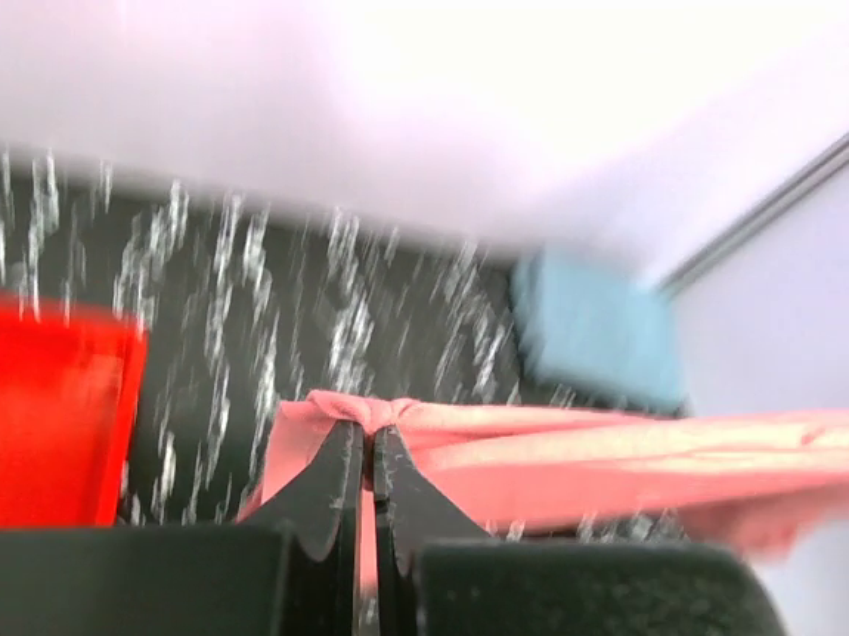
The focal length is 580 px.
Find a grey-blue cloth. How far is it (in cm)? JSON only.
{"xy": [598, 325], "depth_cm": 92.8}
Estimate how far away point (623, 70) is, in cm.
70.1
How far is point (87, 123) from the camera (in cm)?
69.6
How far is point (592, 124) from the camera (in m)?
0.766
